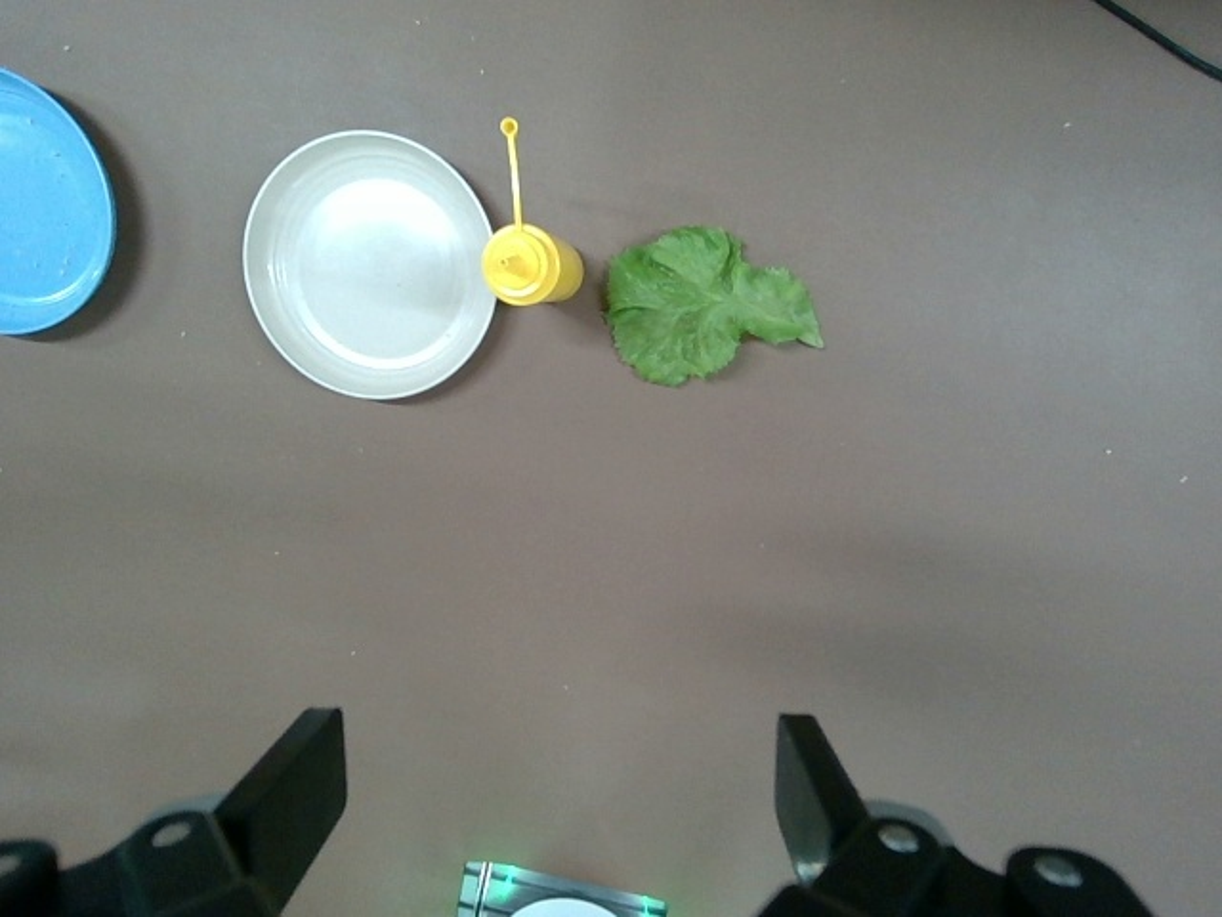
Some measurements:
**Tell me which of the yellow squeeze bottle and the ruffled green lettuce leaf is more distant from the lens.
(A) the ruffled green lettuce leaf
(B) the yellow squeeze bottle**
(A)

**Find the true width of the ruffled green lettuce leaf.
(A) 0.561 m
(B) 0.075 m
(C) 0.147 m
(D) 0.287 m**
(C)

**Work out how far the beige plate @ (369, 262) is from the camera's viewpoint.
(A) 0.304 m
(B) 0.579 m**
(B)

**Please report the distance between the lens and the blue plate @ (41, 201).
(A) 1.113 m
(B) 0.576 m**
(B)

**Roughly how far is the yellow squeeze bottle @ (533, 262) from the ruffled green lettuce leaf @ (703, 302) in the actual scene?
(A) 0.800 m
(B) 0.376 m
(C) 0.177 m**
(C)

